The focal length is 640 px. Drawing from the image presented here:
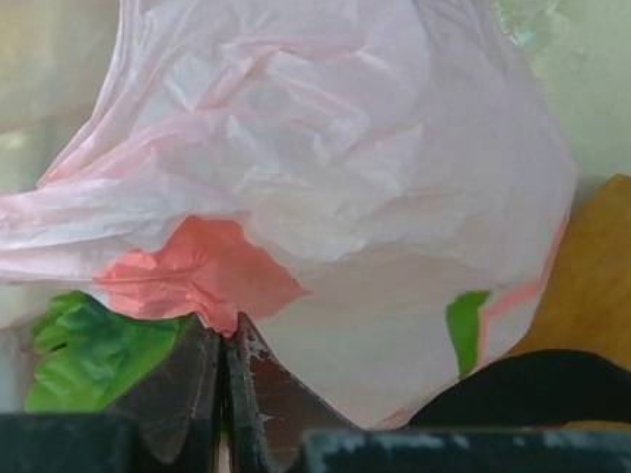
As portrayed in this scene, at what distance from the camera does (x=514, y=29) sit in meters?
0.372

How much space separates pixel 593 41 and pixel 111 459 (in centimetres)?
39.3

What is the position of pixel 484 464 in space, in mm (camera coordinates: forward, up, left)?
(34, -12, -8)

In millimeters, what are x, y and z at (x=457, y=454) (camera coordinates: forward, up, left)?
(34, -11, -7)

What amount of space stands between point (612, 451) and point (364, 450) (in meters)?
0.013

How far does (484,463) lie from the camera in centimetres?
3.4

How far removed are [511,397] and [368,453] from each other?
0.231 metres

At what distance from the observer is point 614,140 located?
37.2cm

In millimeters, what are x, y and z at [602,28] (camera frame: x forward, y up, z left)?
(368, 115, -157)

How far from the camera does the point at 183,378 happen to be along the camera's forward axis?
9.7 centimetres

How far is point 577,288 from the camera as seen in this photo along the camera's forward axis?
291 millimetres

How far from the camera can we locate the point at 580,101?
0.372m

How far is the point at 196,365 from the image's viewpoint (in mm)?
104

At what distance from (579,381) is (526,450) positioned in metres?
0.216

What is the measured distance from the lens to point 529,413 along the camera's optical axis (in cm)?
24.8

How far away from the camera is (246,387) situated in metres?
0.094
